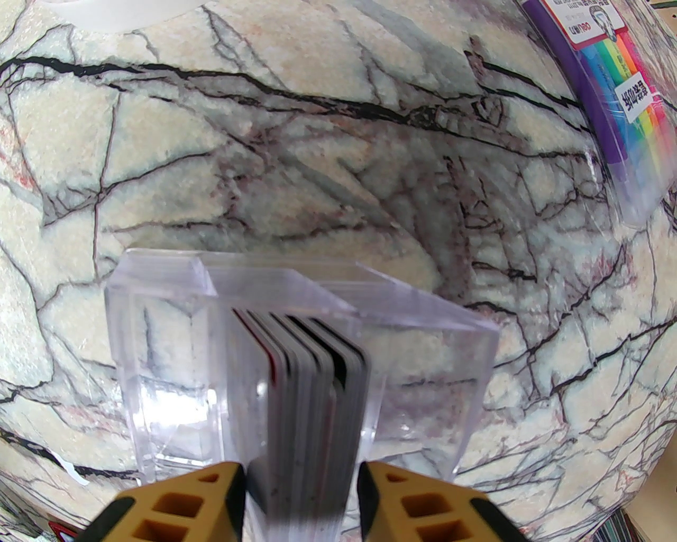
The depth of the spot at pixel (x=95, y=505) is 161 millimetres.
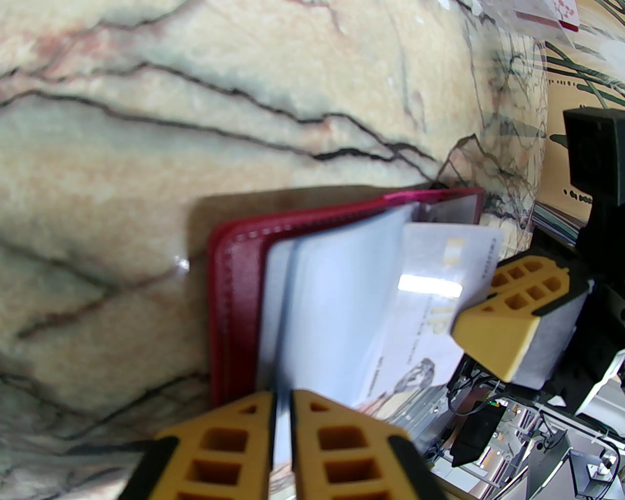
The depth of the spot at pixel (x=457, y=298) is 117 millimetres.
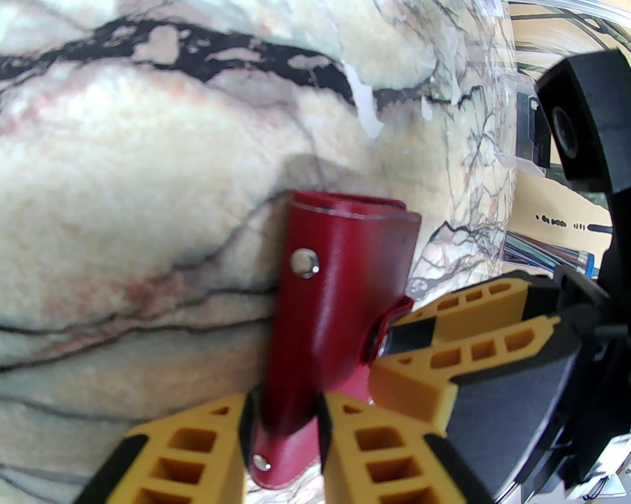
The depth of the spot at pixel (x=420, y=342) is 120 millimetres.
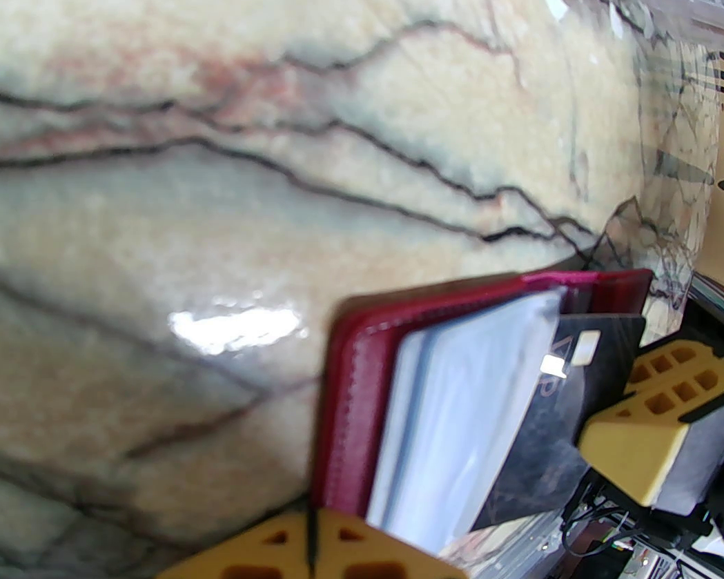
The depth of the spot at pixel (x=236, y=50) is 49 millimetres.
